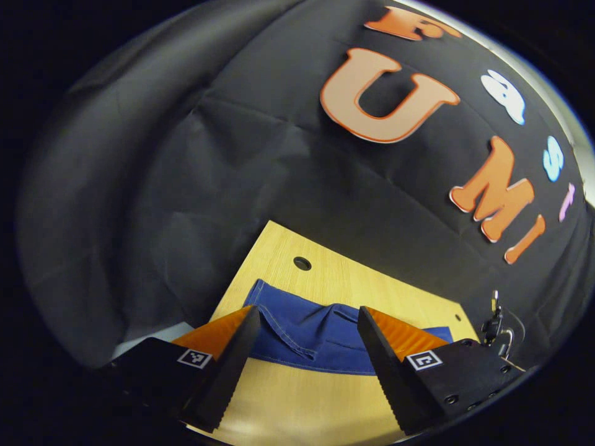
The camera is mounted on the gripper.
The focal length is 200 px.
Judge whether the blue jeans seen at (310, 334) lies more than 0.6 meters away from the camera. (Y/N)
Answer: N.
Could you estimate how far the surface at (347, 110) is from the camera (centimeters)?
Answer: 43.3 centimeters.
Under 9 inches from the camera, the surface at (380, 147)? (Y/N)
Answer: N.
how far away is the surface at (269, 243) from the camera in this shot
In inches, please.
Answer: 23.2 inches.
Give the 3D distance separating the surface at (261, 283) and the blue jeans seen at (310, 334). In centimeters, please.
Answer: 16.5 centimeters.
